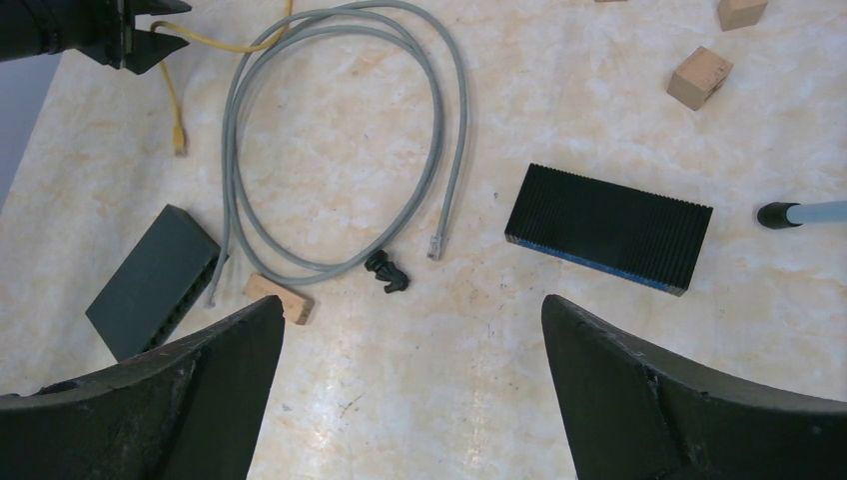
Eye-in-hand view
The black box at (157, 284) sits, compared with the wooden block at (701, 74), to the left in the photo.
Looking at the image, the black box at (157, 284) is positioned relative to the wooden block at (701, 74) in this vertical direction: down.
